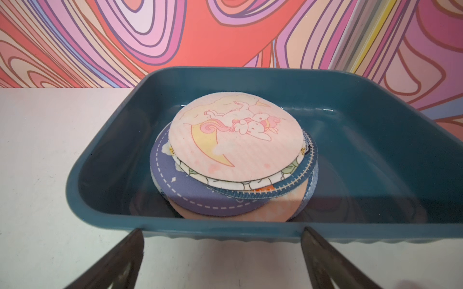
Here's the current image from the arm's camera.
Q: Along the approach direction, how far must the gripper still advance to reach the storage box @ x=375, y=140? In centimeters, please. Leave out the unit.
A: 15.1
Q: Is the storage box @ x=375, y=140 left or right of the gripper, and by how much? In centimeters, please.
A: 21.7 right
